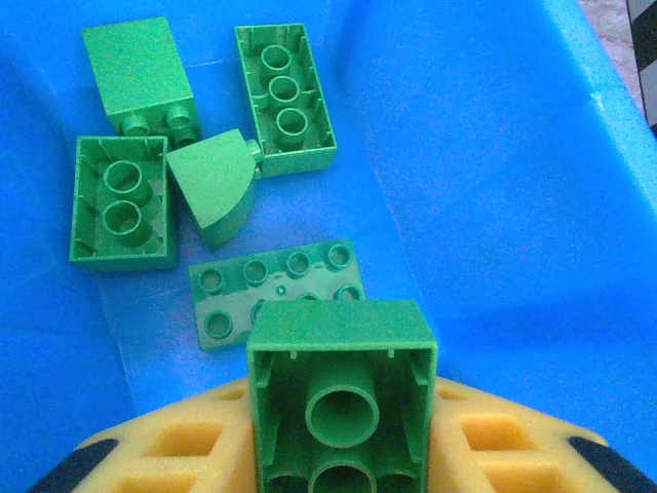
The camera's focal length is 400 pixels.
Work out whether the blue containers at (493, 154) or the green brick at (343, 385) is the more distant one. From the camera's viewpoint, the farther of the blue containers at (493, 154) and the green brick at (343, 385) is the blue containers.
Say which is nearer to the lens: the point at (554, 443) or the point at (461, 237). Looking at the point at (554, 443) and the point at (461, 237), the camera sits closer to the point at (554, 443).
From this vantage point, how far off is the point at (283, 254)? The distance from the camera to the point at (283, 254) comes out to 15.4 cm.
Which is the more distant of the point at (551, 200) and the point at (470, 314)? Looking at the point at (551, 200) and the point at (470, 314), the one further back is the point at (470, 314).
How far apart are the point at (461, 237) and the green brick at (343, 385) in real space, point to point? Taking depth into account, the point at (461, 237) and the green brick at (343, 385) are 9.0 cm apart.
Could you estimate how far the point at (28, 91) is from the camera? The depth of the point at (28, 91) is 14.4 cm.
